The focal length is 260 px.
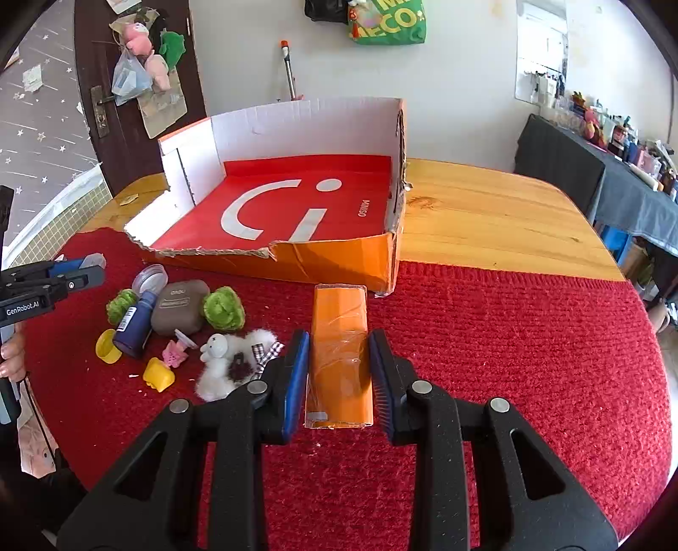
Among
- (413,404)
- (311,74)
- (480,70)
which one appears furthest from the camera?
(311,74)

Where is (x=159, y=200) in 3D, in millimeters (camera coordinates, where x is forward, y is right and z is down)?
(258, -217, -86)

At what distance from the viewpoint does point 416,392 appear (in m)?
0.071

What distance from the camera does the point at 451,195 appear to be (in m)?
0.302

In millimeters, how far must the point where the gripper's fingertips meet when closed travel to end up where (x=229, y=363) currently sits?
72

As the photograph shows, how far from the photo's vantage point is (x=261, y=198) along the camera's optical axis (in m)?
0.315

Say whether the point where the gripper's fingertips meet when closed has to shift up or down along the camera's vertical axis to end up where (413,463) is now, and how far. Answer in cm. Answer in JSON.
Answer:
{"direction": "down", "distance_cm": 6.4}

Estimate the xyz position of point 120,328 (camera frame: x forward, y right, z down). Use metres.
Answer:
(0.147, -0.166, 0.044)

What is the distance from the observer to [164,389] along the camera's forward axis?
0.462ft

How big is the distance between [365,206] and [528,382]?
0.227 meters

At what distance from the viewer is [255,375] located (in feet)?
0.445

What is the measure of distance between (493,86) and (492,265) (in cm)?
121.3

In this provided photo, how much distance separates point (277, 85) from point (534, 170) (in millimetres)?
1338

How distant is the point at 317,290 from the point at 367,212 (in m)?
0.153

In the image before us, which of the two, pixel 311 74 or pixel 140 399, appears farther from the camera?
pixel 311 74

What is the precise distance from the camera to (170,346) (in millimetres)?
149

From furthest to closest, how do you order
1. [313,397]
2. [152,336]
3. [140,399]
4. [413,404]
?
[152,336], [140,399], [313,397], [413,404]

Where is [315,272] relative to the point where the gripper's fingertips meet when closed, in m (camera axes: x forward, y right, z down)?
(0.050, -0.016, -0.036)

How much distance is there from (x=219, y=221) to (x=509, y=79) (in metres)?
1.349

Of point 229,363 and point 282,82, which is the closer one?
point 229,363

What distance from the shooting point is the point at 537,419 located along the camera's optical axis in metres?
0.105

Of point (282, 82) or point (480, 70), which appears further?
point (282, 82)

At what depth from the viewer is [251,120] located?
31.2 centimetres

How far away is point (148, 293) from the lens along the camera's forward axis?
181 mm

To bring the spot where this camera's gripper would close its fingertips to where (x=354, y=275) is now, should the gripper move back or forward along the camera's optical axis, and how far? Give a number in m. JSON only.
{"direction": "forward", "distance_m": 0.046}

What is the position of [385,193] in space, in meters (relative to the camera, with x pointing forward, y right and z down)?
(0.291, 0.056, -0.090)

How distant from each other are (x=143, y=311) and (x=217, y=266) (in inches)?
2.98
